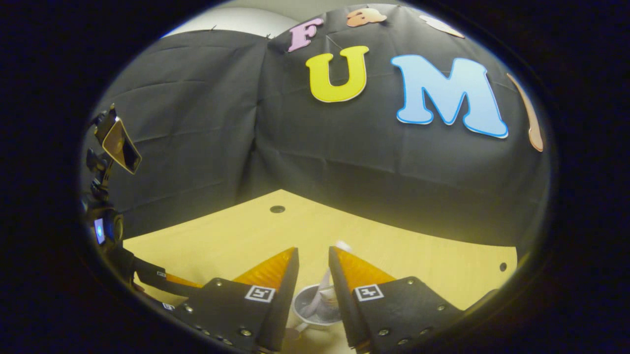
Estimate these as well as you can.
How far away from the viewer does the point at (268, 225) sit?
45.1 cm
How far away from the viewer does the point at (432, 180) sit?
36.1 cm
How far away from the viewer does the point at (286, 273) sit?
9.0 cm
